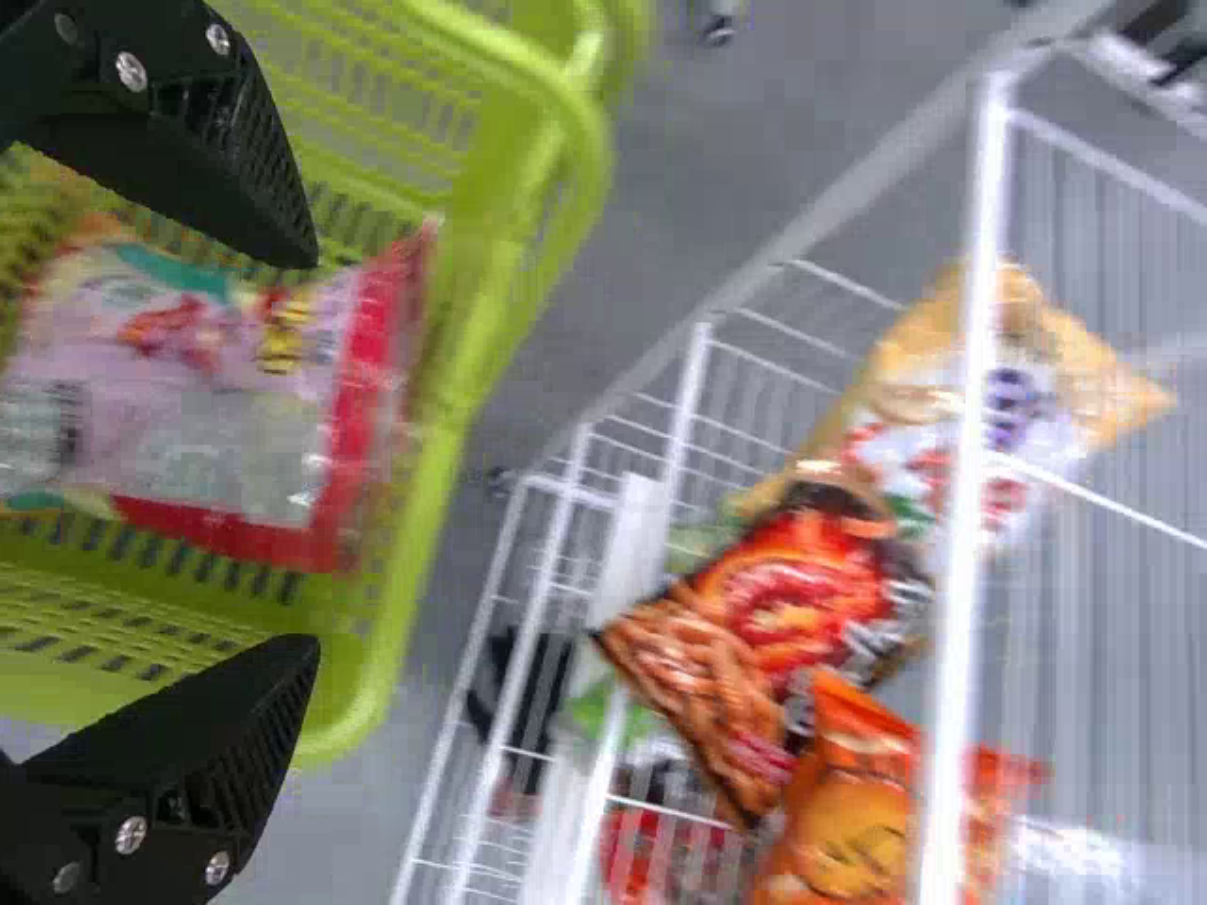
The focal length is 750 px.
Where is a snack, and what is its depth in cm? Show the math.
Position in the image: (819, 589)
Opposite edges: (677, 726), (906, 547)
Size in pixels = √((906 − 677)² + (726 − 547)²) = 291 px
Physical size ≈ 18.4 cm
Distance from the camera = focal length × physical size / size in pixels = 750 × 18.4 / 291 = 47.4 cm
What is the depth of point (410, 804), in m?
1.029
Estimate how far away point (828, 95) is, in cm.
167.3
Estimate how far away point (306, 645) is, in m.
0.158
